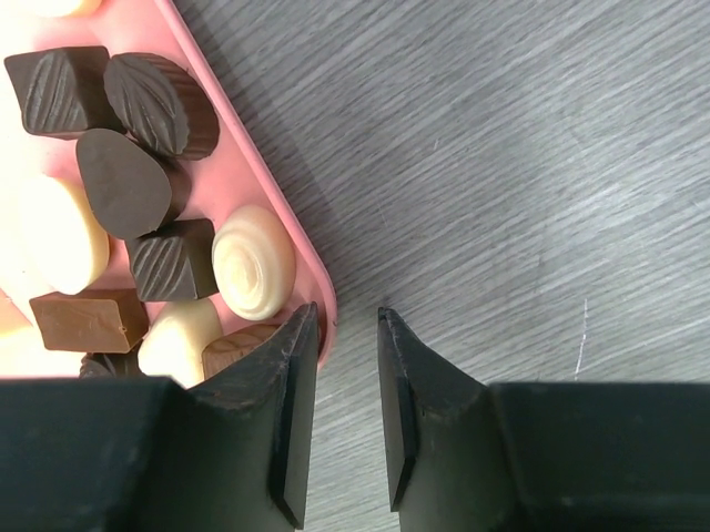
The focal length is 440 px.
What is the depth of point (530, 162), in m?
0.13
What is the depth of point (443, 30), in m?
0.12
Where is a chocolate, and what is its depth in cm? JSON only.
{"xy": [133, 183], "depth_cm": 13.0}
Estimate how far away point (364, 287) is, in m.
0.15
